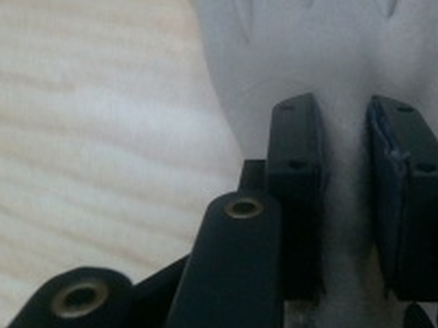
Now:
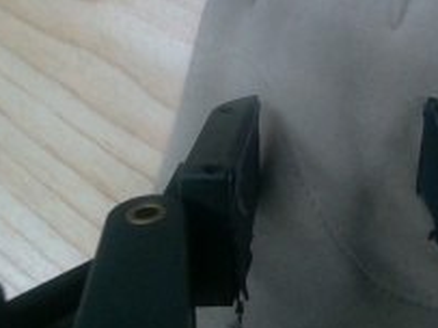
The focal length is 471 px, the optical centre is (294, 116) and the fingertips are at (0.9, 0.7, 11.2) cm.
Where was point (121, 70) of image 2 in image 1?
[116, 143]
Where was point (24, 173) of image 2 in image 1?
[48, 263]
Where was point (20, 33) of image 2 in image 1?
[5, 134]
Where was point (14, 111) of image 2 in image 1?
[20, 208]
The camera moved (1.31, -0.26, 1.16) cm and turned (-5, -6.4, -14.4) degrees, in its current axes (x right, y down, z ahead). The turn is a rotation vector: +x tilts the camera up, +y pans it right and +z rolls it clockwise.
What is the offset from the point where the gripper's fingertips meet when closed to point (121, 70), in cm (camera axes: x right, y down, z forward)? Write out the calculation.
In image 1: (116, 143)
Lens distortion: small
Without the rotation = (116, 143) rotated by (5, 6.4, 14.4) degrees = (177, 65)
Shift in x = 177 - 121 = 56 px
Pixels from centre = 177 - 294 = -117 px
Depth = (focal length * move right - pixels from centre * move ahead) / shift = (471 * 1.31 - (-117) * 1.16) / 56 = (617.01 - (-135.72)) / 56 = 752.73 / 56 = 13.4 cm
Right of the camera = (x - centre x) * depth / focal length = (121 - 294) * 13.4 / 471 = -4.9 cm
Down from the camera = (y - centre y) * depth / focal length = (70 - 116) * 13.4 / 471 = -1.3 cm
Offset = (right, down, depth) - fingertips = (-4.9, -1.3, 13.4) - (0.9, 0.7, 11.2) = (-5.8, -2.0, 2.2) cm
Between the fingers? no
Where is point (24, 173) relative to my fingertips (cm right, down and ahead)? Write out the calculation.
In image 1: (48, 263)
Lens distortion: small
Without the rotation = (48, 263) rotated by (5, 6.4, 14.4) degrees = (93, 159)
Shift in x = 93 - 24 = 69 px
Pixels from centre = 93 - 294 = -201 px
Depth = (focal length * move right - pixels from centre * move ahead) / shift = (471 * 1.31 - (-201) * 1.16) / 69 = (617.01 - (-233.16)) / 69 = 850.17 / 69 = 12.3 cm
Right of the camera = (x - centre x) * depth / focal length = (24 - 294) * 12.3 / 471 = -7.1 cm
Down from the camera = (y - centre y) * depth / focal length = (173 - 116) * 12.3 / 471 = 1.5 cm
Offset = (right, down, depth) - fingertips = (-7.1, 1.5, 12.3) - (0.9, 0.7, 11.2) = (-8.0, 0.8, 1.1) cm
Between the fingers? no
